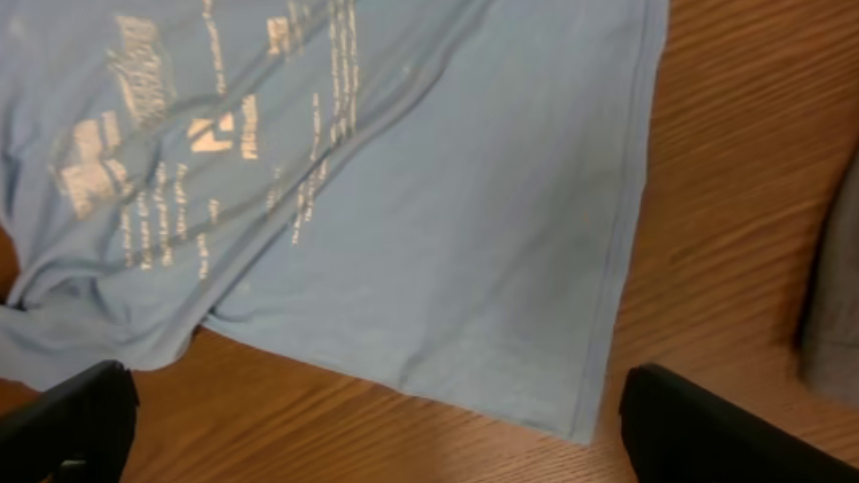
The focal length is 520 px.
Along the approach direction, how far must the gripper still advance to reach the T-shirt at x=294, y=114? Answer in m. ~0.351 metres
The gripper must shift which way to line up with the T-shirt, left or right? left
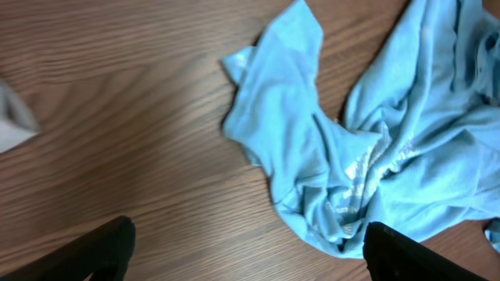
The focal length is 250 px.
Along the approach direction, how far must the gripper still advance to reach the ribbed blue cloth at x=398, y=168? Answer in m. ~0.184 metres
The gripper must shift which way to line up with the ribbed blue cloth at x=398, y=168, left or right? right
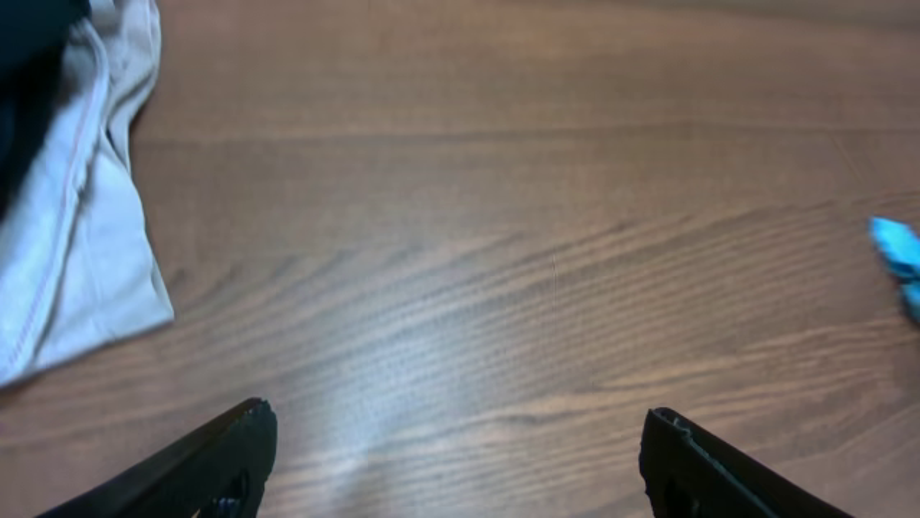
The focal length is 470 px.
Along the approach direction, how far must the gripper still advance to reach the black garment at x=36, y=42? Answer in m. ~0.163 metres
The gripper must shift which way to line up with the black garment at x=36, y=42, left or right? left
